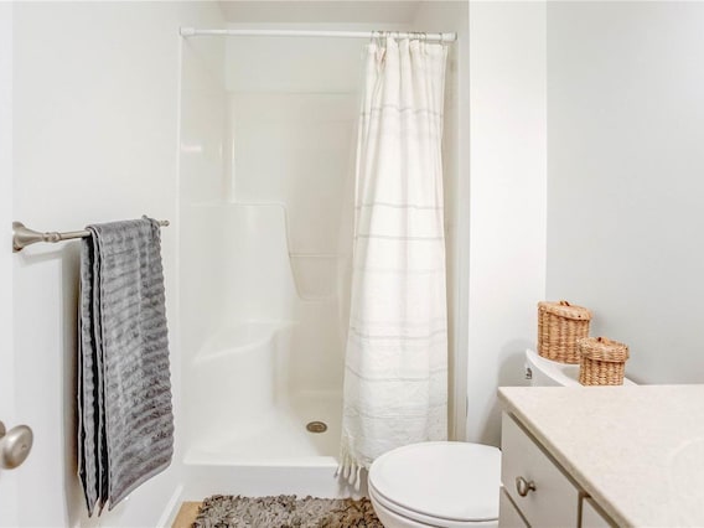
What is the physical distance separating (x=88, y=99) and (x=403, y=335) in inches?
48.4

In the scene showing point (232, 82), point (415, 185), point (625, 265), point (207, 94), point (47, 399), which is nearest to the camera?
point (47, 399)

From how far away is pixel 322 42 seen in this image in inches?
104

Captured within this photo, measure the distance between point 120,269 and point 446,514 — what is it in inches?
39.2

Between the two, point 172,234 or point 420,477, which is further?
point 172,234

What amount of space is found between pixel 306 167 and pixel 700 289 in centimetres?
209

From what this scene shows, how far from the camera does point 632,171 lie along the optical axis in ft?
4.05

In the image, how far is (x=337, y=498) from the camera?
182 centimetres

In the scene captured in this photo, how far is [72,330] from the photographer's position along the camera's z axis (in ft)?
3.29

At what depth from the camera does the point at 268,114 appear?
266cm

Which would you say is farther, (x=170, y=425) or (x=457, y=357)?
(x=457, y=357)

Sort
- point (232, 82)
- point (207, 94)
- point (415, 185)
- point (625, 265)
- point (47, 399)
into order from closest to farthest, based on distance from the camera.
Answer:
point (47, 399) → point (625, 265) → point (415, 185) → point (207, 94) → point (232, 82)

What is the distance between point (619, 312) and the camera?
1.29 m

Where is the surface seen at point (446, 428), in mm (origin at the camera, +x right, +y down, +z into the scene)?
(375, 650, 1773)

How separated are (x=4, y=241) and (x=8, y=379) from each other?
167 millimetres

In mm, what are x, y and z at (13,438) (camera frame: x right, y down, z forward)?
(-379, 195, 498)

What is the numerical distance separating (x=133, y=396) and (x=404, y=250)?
3.33 ft

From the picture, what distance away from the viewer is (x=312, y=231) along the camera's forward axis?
8.92 ft

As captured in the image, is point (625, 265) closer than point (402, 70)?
Yes

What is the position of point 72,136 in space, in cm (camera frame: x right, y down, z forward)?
(-63, -28, 100)

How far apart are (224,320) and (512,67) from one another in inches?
74.3

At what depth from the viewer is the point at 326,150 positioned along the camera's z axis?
2.70 m

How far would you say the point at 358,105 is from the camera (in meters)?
1.83
